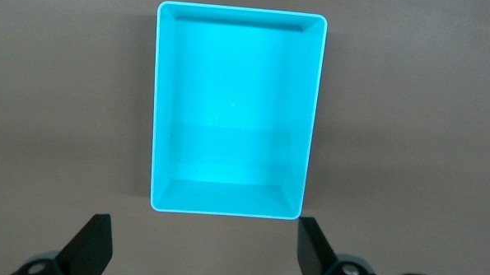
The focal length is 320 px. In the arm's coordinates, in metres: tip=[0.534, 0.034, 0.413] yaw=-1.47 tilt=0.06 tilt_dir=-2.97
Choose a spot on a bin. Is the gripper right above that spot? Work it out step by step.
Bin: pixel (239, 11)
Going straight down, the gripper lands at: (219, 100)
Error right in the image ≈ 0.032 m
Error up in the image ≈ 0.139 m
Image right, in the arm's axes = (cos(yaw), sin(yaw)) = (cos(-1.47), sin(-1.47)) = (0.101, -0.995)
Image up, in the arm's axes = (-sin(yaw), cos(yaw)) = (0.995, 0.101)
Move = error right × image right + error up × image up = 0.032 × (0.101, -0.995) + 0.139 × (0.995, 0.101) = (0.142, -0.018) m
Goal = tip + move = (0.534, 0.034) + (0.142, -0.018) = (0.676, 0.016) m
Distance to move = √(0.142² + (-0.018)²) = 0.143 m
Lined up (within 0.02 m)? 0.143 ≥ 0.02, so no
